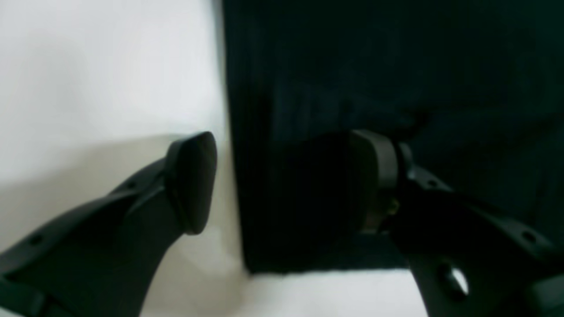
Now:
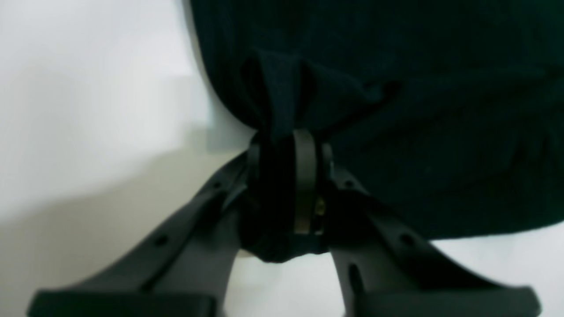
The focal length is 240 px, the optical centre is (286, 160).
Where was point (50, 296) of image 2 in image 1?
on the gripper
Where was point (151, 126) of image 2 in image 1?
hidden
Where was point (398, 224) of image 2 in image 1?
on the gripper
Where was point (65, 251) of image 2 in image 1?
out of view
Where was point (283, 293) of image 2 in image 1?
out of view
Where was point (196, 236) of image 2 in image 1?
on the gripper
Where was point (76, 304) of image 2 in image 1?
on the gripper
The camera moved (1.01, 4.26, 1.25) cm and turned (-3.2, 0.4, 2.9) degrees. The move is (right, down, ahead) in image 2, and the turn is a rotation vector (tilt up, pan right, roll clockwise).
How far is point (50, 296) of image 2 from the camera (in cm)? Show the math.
Same point in image 1: it moves with the camera, so can't triangulate
Depth ≈ 4.2 cm
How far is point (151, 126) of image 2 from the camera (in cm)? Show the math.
Same point in image 1: hidden, so can't triangulate
Depth ≈ 13.1 cm
